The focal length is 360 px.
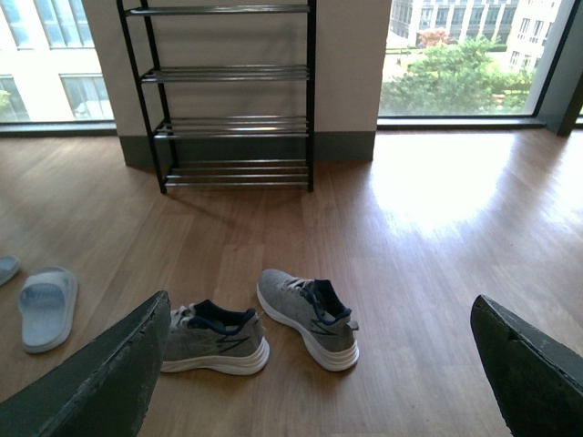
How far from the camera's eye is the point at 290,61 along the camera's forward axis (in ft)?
3.650

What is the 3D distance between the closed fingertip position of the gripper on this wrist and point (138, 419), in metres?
0.052

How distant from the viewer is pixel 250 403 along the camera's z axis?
59.4 centimetres

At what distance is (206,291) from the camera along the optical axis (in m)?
0.799

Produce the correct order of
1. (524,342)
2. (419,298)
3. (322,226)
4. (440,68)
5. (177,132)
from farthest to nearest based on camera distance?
(440,68), (177,132), (322,226), (419,298), (524,342)

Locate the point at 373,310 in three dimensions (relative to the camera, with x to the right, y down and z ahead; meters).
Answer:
(0.169, 0.183, 0.752)

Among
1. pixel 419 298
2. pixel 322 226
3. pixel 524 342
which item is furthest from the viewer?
pixel 322 226

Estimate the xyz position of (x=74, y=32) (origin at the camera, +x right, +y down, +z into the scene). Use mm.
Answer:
(-885, -777, 1461)

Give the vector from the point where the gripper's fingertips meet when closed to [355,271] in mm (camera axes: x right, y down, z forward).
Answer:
(142, 92, 750)

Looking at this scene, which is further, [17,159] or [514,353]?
[17,159]

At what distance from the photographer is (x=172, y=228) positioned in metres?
1.004

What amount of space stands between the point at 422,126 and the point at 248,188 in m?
0.933

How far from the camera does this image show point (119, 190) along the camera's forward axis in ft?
3.930

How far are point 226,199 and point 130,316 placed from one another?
1080 mm

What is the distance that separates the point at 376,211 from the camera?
1082 millimetres

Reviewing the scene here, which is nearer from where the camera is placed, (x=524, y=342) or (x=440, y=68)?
(x=524, y=342)

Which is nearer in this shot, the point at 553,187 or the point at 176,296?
the point at 176,296

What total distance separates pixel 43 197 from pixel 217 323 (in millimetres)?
907

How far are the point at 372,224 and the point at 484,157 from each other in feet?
2.388

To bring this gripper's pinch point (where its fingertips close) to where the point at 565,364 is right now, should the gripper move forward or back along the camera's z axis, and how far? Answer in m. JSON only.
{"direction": "back", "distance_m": 0.030}

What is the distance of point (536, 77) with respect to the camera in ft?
5.339

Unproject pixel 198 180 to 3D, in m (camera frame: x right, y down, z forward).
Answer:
(-0.322, -0.145, 1.249)

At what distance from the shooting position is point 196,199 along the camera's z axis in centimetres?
114.5

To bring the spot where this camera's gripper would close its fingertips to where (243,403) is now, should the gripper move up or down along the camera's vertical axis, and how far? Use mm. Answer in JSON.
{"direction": "down", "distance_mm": 275}

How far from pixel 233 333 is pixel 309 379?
0.507 ft

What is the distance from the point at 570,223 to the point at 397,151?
664 mm

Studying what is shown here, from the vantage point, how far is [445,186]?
1228 millimetres
